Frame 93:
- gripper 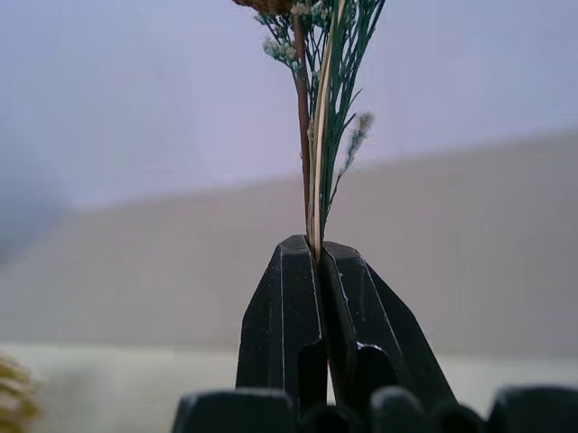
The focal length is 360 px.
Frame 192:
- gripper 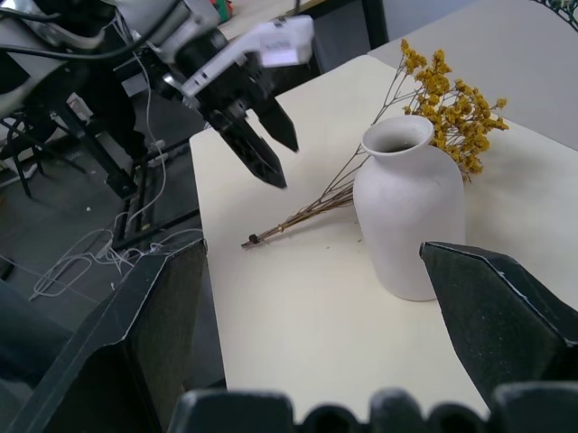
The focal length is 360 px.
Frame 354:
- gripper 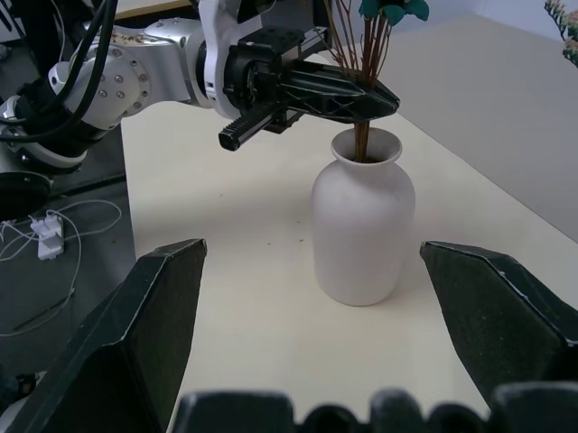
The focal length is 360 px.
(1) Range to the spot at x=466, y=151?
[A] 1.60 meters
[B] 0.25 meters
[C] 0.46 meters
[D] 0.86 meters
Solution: C
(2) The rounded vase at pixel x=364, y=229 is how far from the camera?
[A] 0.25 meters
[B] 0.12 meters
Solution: A
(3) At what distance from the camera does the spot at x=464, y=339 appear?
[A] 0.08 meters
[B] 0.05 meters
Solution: A
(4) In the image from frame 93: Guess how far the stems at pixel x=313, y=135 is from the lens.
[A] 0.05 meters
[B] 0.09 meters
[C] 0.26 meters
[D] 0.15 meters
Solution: B
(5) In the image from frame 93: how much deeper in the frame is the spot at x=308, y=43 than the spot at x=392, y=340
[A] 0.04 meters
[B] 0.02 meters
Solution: A
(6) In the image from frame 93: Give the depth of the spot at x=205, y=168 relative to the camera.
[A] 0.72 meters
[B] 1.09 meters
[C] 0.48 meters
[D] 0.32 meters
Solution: A
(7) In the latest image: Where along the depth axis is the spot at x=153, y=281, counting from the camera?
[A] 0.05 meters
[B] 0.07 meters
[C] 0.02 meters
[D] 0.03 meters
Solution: B
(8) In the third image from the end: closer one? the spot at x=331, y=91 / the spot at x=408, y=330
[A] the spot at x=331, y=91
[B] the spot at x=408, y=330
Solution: B
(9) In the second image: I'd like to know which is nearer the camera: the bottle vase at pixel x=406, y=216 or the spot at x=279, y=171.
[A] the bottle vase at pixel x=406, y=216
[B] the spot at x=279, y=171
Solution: A
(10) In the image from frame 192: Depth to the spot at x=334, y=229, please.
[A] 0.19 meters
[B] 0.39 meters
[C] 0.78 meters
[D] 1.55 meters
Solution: B
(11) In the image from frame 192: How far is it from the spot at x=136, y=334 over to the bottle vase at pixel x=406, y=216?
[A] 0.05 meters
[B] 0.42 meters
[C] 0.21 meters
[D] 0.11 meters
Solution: C
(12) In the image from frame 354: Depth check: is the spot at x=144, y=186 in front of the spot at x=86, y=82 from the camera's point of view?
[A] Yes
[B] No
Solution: B
